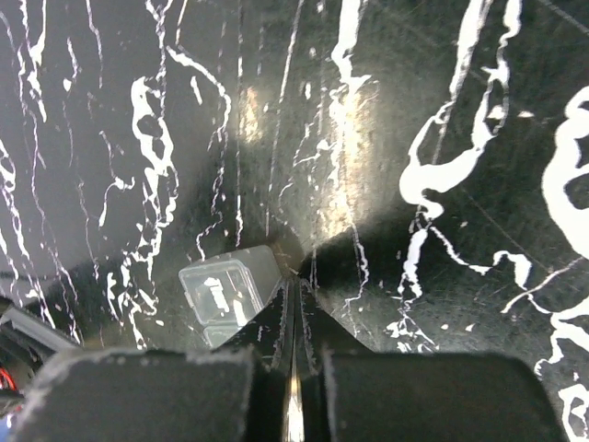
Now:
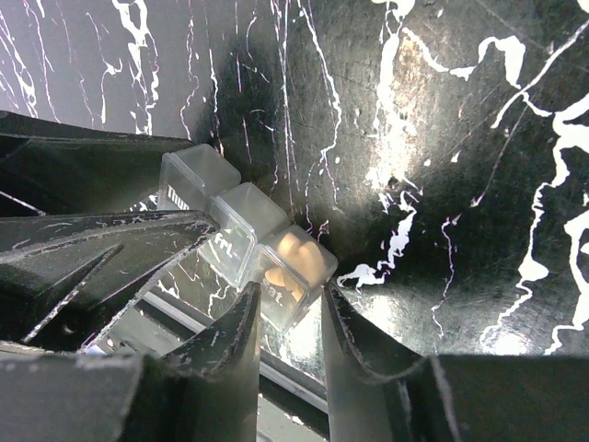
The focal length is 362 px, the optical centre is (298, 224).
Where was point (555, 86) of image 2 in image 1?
[553, 294]
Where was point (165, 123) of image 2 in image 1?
[176, 241]
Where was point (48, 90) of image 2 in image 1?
[34, 182]
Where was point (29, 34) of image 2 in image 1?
[23, 131]
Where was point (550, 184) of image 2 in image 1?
[548, 361]
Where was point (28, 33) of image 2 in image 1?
[22, 130]
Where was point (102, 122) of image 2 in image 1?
[99, 224]
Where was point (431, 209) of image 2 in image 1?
hidden
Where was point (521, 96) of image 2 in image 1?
[526, 295]
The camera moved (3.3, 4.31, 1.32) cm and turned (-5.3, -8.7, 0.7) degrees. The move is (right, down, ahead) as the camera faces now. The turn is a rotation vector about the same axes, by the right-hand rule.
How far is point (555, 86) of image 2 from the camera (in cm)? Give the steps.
Same point in image 1: (553, 294)
Lens distortion: small
With the camera's turn undone = (553, 294) rotated by (5.3, 8.7, -0.7) degrees = (642, 263)
Disparity in y = 263 − 86 = 177 px
Pixels from centre = 263 − 224 = 39 px
Depth = (focal length × move down − pixels from centre × move ahead) ÷ disparity = (362 × 4.31 − 39 × 1.32) ÷ 177 = (1560.22 − 51.48) ÷ 177 = 1508.74 ÷ 177 = 8.5 cm
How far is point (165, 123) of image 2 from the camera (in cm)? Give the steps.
Same point in image 1: (176, 241)
Lens distortion: small
With the camera's turn undone = (176, 241) rotated by (5.3, 8.7, -0.7) degrees = (235, 209)
Disparity in y = 209 − 123 = 86 px
Pixels from centre = 209 − 224 = -15 px
Depth = (focal length × move down − pixels from centre × move ahead) ÷ disparity = (362 × 4.31 − (-15) × 1.32) ÷ 86 = (1560.22 − (-19.8)) ÷ 86 = 1580.02 ÷ 86 = 18.4 cm
